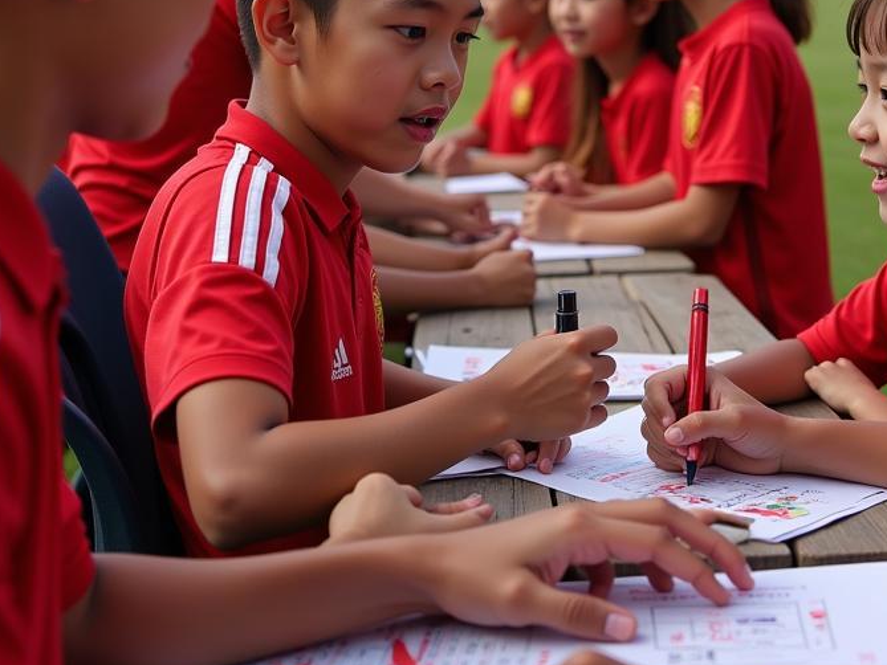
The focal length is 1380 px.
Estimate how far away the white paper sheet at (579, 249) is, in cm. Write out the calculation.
Edges: (514, 244), (644, 253)
Physical size ≈ 31.7 cm
Size in pixels = √((644 − 514)² + (253 − 244)²) = 130 px
Distance from the camera = focal length × physical size / size in pixels = 1380 × 31.7 / 130 = 336.5 cm
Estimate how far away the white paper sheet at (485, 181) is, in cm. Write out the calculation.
Edges: (444, 187), (525, 181)
Physical size ≈ 27.7 cm
Size in pixels = √((525 − 444)² + (187 − 181)²) = 81 px
Distance from the camera = focal length × physical size / size in pixels = 1380 × 27.7 / 81 = 471.9 cm
